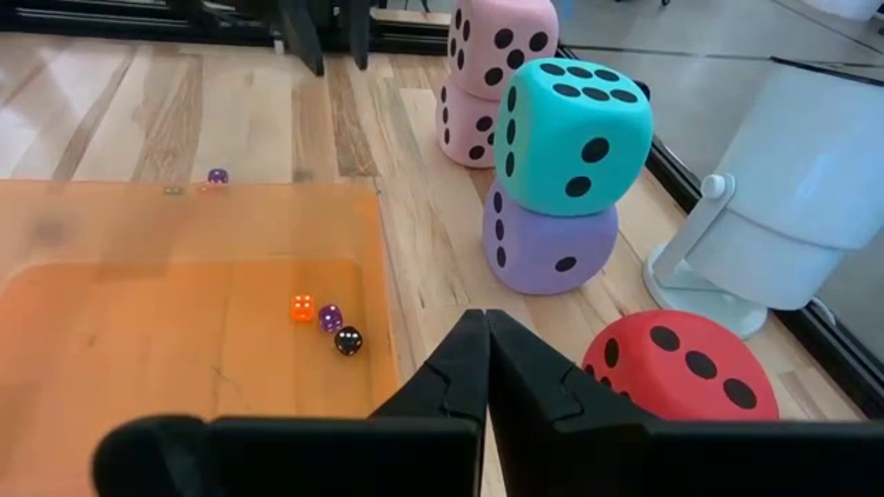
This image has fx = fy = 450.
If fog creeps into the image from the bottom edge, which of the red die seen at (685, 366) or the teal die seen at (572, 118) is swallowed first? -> The red die
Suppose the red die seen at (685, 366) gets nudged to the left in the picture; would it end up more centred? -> Yes
